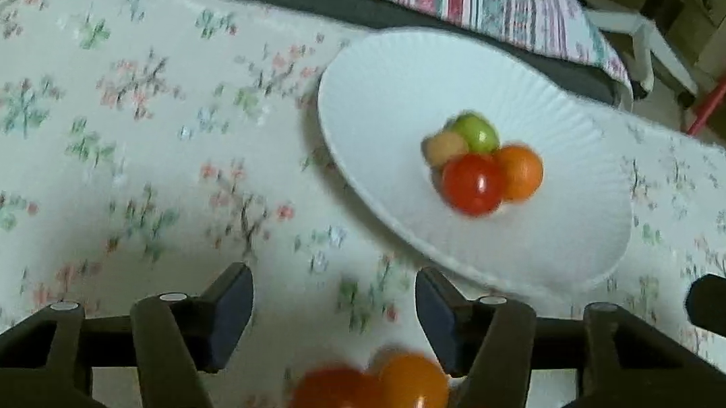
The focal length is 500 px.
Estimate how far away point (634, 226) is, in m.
0.342
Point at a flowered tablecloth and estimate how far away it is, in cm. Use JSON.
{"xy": [92, 118], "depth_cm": 26.5}
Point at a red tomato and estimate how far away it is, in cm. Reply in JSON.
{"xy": [474, 183], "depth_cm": 27.5}
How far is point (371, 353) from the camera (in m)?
0.220
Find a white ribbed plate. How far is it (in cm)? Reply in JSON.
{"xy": [403, 77], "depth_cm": 33.3}
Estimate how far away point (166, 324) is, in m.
0.089
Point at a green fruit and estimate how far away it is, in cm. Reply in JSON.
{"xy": [476, 131], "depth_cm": 31.1}
